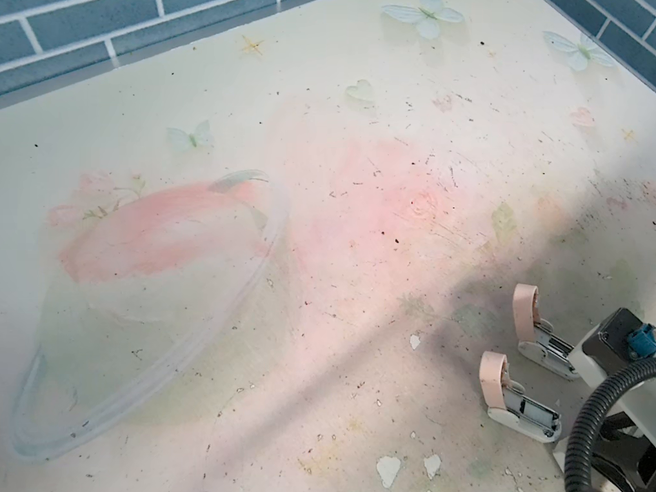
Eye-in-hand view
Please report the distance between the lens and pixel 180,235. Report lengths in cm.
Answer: 41.0 cm.
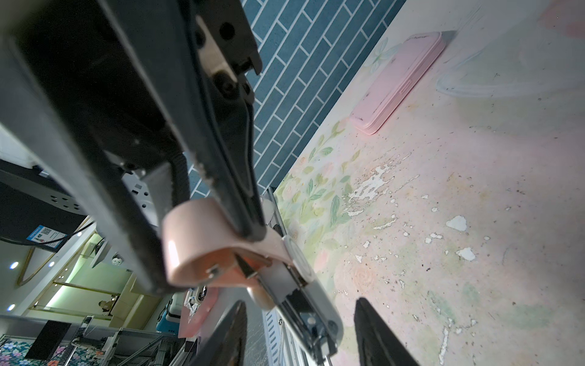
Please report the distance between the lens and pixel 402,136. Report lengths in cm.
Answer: 37.3 cm.
